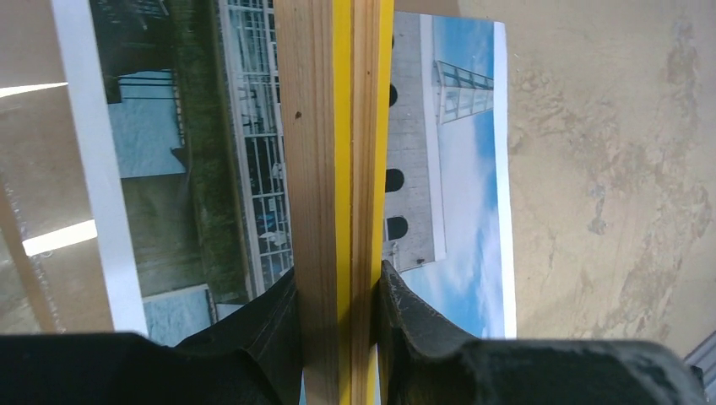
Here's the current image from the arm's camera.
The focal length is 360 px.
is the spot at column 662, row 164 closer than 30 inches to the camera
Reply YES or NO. YES
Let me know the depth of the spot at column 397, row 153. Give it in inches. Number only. 10.3
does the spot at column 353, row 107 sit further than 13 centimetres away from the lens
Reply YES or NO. NO
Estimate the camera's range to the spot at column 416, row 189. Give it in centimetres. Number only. 27.2
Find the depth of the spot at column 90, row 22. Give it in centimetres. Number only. 17.6
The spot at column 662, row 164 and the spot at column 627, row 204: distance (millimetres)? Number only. 90
